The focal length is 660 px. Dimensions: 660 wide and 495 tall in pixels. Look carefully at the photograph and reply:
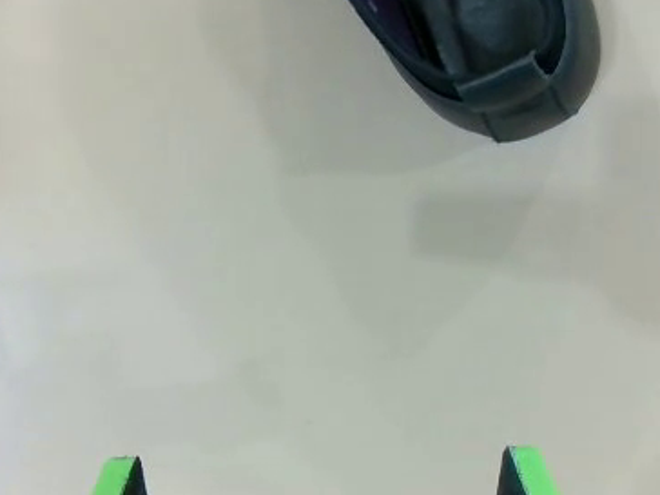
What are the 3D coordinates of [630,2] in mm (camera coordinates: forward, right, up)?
(240, 124, 102)

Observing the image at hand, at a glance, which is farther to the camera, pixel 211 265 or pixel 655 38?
pixel 211 265

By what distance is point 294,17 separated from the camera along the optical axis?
0.294m

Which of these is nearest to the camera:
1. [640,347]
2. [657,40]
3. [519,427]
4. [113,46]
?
[657,40]

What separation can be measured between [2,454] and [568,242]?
1.489 feet

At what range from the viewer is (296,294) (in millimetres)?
333

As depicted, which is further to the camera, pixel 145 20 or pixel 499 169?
pixel 145 20

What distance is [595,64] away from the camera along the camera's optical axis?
21.4cm

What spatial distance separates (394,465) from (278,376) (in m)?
0.079

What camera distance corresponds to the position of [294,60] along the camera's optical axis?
0.986 ft

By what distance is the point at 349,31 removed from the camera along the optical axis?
0.287 m

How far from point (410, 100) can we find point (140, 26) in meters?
0.149

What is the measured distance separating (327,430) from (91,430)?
0.588ft

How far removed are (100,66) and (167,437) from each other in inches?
9.01

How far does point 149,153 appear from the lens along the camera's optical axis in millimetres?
342

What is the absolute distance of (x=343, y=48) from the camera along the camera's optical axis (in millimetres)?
290

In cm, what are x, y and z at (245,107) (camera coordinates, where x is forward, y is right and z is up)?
(31.5, -4.1, 6.8)

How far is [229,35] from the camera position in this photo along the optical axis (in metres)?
0.308

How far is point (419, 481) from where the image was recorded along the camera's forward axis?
1.102 ft

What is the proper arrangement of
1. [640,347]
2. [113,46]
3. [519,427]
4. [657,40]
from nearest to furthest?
[657,40], [640,347], [519,427], [113,46]

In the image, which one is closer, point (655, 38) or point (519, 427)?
point (655, 38)

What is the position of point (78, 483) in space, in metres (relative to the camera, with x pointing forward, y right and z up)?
(0.443, -0.187, -0.174)

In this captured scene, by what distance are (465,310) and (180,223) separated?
0.512 feet
